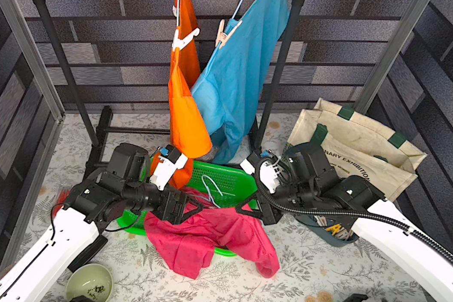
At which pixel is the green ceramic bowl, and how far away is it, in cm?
(86, 281), 81.7 cm
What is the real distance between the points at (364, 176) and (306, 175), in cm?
40.1
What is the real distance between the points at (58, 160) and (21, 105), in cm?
21.8
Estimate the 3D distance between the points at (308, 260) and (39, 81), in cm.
106.0
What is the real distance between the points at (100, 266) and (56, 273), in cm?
36.6
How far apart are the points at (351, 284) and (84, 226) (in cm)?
73.3
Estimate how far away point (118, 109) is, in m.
1.274
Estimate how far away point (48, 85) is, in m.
1.138
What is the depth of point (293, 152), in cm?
59.1
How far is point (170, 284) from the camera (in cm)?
83.5
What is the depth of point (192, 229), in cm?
90.3
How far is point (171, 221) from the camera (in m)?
0.635
